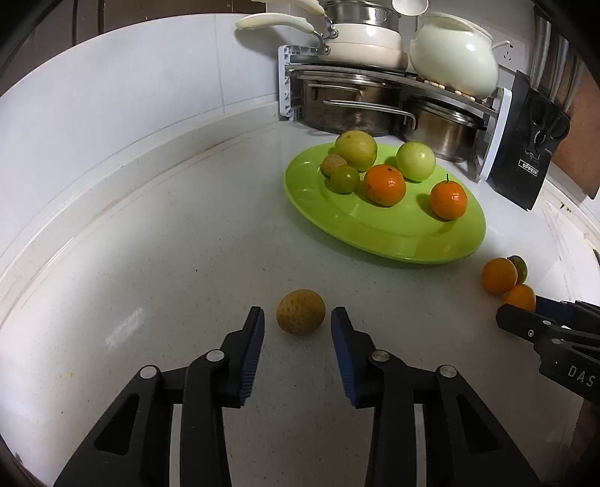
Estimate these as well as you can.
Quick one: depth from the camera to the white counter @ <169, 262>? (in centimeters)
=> 17
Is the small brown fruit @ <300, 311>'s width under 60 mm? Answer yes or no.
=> Yes
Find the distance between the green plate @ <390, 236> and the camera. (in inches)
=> 7
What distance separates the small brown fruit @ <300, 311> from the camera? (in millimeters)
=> 117
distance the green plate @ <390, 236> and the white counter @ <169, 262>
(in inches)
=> 7
